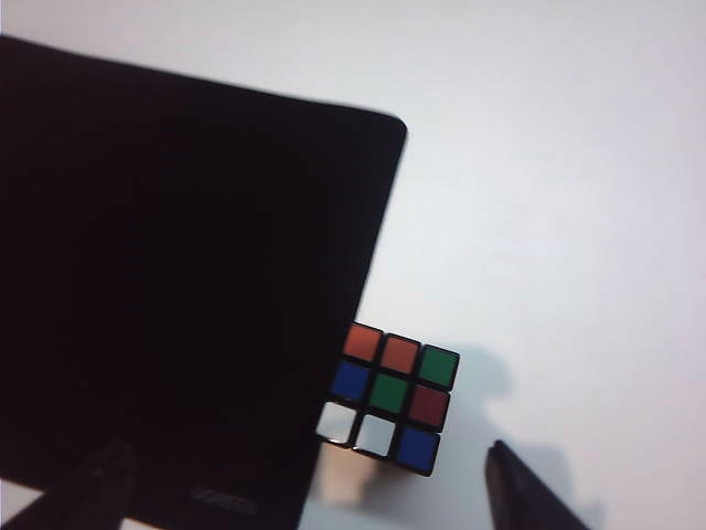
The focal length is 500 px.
Prompt: how far do the fingers have to go forward to get to the cube seen at (388, 395)
Options: 4 cm | 18 cm | 6 cm | 11 cm
Response: 11 cm

Prompt: how much do we shift the wrist sideways to center the fingers on the cube seen at (388, 395)
Options: 2 cm to the left | 2 cm to the right
Response: 2 cm to the right

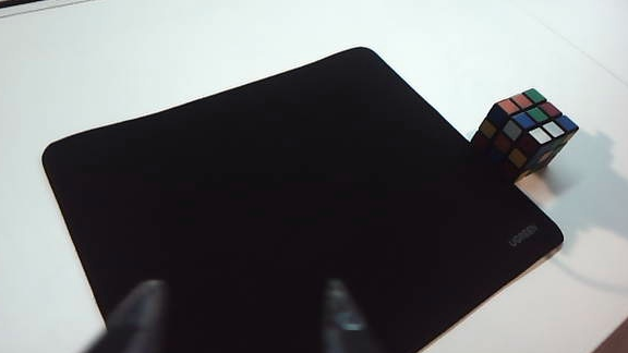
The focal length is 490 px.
Prompt: how far do the fingers have to go forward to get to the cube seen at (524, 130)
Options: 32 cm | 129 cm | 64 cm | 259 cm
Response: 32 cm

Prompt: how much do we shift the wrist sideways to center the fingers on the cube seen at (524, 130)
Options: 22 cm to the right | 22 cm to the left
Response: 22 cm to the right

